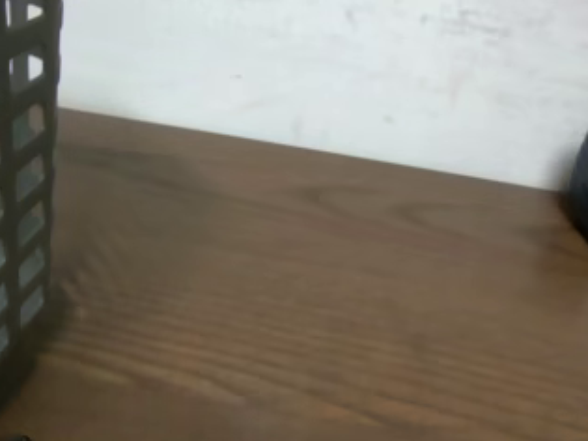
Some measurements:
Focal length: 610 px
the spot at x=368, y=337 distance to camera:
374 mm
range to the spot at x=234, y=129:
617 mm
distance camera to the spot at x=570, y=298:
438 mm
